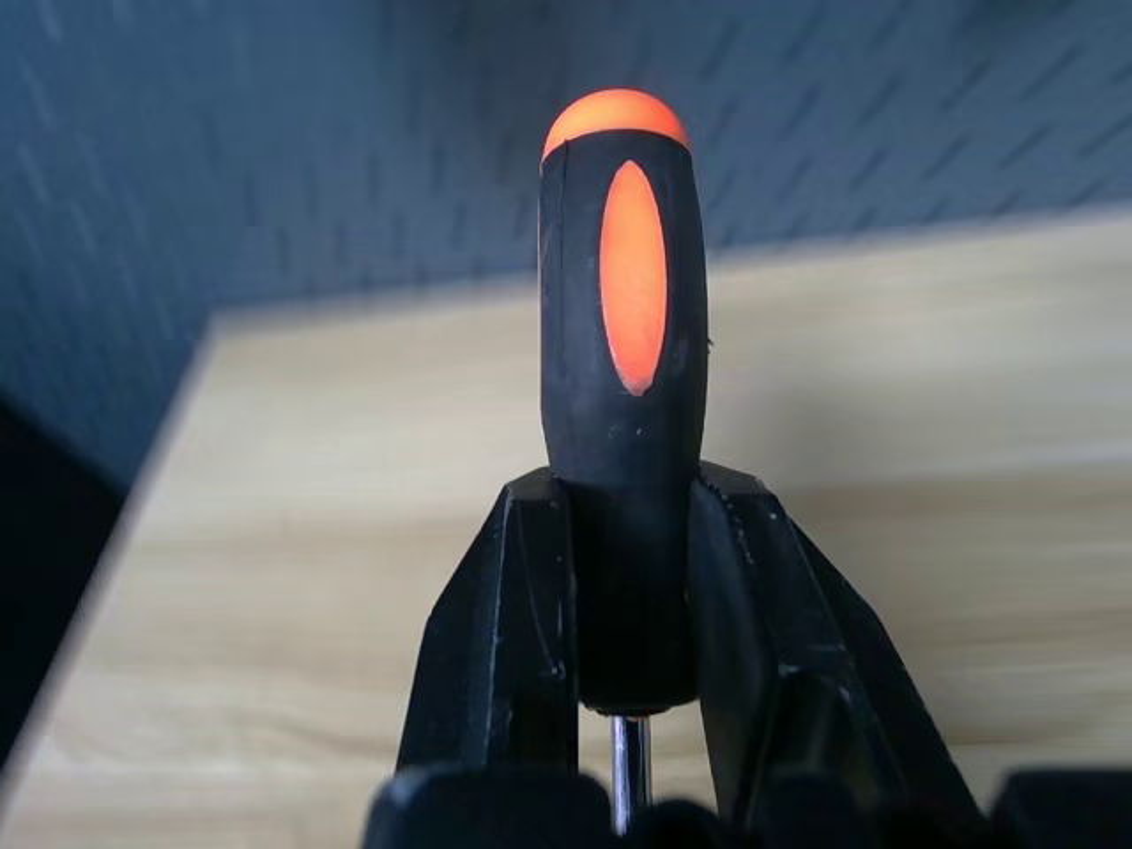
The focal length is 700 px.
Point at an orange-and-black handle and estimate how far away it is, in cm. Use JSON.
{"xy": [623, 290], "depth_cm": 8.8}
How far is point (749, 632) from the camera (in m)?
0.069
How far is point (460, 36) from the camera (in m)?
0.210
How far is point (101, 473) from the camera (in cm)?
43.7
